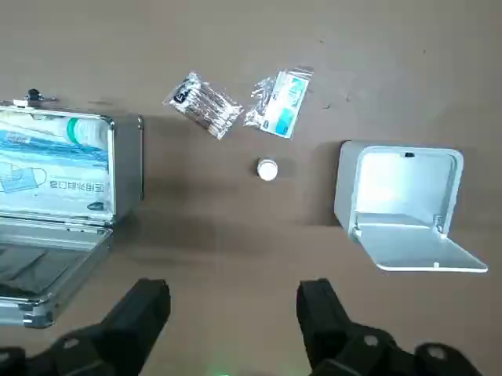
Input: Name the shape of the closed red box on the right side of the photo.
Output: The box there is white and open, roughly rectangular.
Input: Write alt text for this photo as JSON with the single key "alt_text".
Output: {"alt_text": "Overhead view of a brown surface with an open metal case of supplies, two clear plastic packets, a small round white item and an open white box, with two black gripper parts at the bottom edge."}
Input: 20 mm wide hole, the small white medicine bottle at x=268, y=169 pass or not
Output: No
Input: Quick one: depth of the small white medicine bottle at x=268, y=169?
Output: Estimated at 491 mm.
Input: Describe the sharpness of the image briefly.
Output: Slightly soft, but objects are recognisable.
